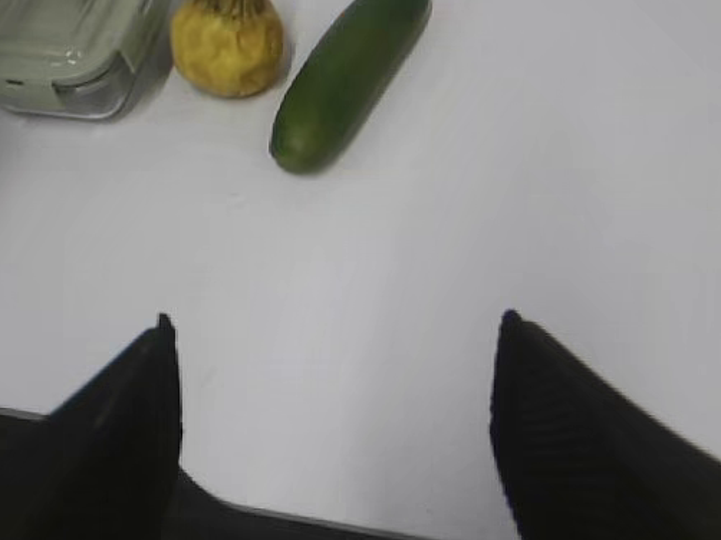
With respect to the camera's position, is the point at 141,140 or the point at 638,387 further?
the point at 141,140

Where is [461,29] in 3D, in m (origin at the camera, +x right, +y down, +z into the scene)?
(0.068, -0.162, 0.469)

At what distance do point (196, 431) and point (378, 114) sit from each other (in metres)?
0.217

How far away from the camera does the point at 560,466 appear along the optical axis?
0.094m

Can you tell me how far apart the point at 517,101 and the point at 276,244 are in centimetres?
17.6

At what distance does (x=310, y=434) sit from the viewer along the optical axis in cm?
33.8

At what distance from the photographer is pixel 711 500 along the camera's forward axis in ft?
0.240

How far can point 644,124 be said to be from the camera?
42.2 centimetres

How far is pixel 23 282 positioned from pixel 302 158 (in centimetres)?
16.7

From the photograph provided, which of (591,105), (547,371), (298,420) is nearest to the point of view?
(547,371)

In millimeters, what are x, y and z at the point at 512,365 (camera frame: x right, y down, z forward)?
(23, 15, 110)

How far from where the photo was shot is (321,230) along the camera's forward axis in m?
0.393

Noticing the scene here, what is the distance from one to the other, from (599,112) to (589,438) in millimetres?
379

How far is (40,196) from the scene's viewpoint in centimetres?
41.3

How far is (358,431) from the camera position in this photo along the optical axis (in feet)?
1.110

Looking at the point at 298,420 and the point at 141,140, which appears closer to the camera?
the point at 298,420

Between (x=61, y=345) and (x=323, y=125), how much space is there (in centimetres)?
18.1

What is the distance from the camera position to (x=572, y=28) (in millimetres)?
466

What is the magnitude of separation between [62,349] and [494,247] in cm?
23.3

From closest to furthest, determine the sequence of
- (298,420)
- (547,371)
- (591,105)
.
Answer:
(547,371)
(298,420)
(591,105)

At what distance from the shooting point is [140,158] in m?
0.424

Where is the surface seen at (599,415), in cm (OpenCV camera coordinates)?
(3.0, 1.8, 9.0)
